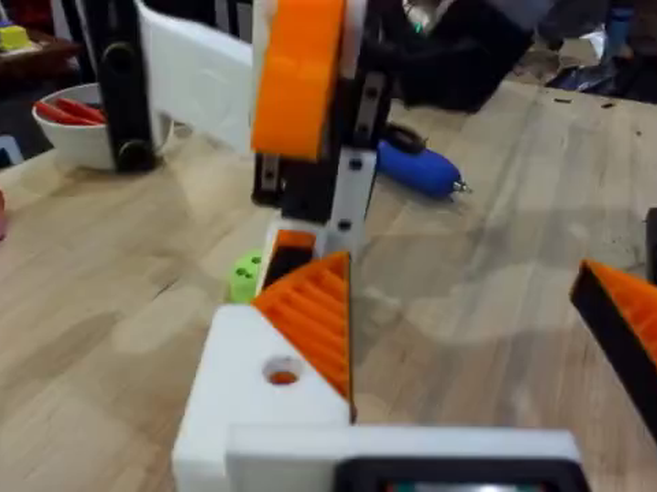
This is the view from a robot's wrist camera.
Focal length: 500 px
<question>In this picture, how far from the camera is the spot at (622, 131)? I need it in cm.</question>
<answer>The camera is 72.0 cm from the spot at (622, 131).</answer>
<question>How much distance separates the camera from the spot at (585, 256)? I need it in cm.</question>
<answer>Approximately 47.3 cm.</answer>
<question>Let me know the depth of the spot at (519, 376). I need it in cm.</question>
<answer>It's roughly 35.6 cm from the lens.</answer>
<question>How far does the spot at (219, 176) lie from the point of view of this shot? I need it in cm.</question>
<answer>The spot at (219, 176) sits about 60.0 cm away.</answer>
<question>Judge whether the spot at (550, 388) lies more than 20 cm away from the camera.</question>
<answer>Yep</answer>
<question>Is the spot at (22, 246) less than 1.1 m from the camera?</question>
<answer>Yep</answer>
